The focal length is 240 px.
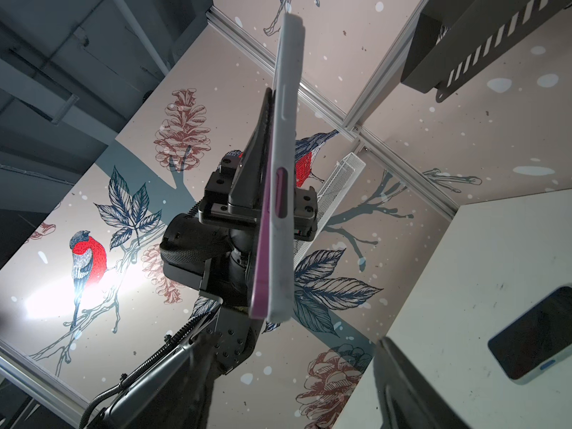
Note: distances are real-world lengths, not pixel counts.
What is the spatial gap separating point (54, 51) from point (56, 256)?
8.615ft

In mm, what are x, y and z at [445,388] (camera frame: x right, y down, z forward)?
(289, 294, 427)

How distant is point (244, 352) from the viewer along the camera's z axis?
262 millimetres

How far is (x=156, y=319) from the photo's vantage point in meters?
0.696

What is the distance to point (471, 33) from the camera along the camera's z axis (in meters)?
0.223

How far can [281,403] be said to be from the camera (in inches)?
27.37

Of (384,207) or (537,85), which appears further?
(384,207)

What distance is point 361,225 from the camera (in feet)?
2.456

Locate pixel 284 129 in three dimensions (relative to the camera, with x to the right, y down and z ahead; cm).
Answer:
(0.0, -3.7, 11.1)

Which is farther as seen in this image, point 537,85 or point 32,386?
point 32,386

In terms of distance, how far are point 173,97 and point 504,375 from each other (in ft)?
3.147

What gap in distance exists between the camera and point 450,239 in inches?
25.56

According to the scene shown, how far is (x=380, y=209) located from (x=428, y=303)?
0.285 m

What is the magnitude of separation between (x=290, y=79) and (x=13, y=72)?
2560 mm

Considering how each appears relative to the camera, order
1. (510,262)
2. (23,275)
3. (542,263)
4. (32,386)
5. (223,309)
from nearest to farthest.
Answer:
(223,309) < (542,263) < (510,262) < (32,386) < (23,275)

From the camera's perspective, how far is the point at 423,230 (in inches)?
29.73

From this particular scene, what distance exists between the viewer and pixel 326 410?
2.288ft

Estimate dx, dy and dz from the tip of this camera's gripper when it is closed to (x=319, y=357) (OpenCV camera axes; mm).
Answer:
(97, 343, 615)

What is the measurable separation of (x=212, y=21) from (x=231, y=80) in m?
0.175

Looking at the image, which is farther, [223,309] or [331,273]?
[331,273]

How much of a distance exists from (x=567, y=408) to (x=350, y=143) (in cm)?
65.7

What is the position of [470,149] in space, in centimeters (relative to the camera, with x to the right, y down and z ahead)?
(43.0, -14.2, 53.9)

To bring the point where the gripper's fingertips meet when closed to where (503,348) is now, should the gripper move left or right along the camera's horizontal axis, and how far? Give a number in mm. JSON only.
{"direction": "right", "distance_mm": 344}

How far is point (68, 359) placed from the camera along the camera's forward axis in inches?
26.56

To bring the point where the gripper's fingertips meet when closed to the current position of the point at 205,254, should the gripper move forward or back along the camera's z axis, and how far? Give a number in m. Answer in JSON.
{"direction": "forward", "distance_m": 0.164}

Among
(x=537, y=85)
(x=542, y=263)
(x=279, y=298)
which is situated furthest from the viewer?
(x=542, y=263)

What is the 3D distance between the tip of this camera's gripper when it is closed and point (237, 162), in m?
0.175
